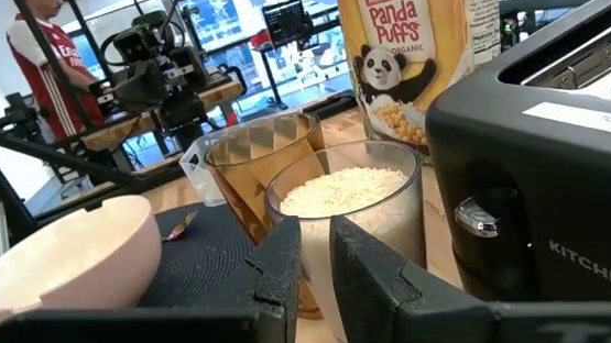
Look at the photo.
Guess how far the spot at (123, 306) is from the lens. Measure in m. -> roughly 0.353 metres
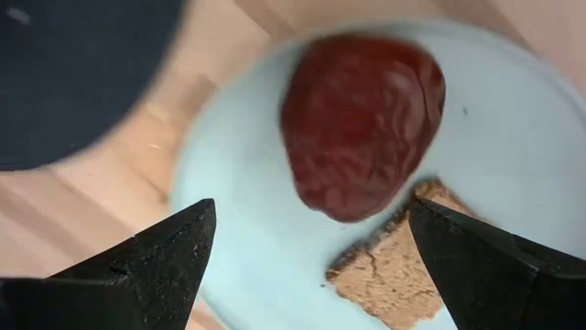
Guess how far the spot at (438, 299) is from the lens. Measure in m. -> roughly 0.208 metres
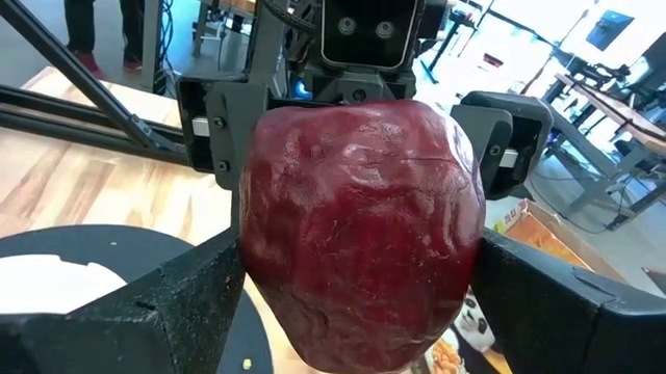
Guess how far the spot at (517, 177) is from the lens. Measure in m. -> roughly 0.170 metres
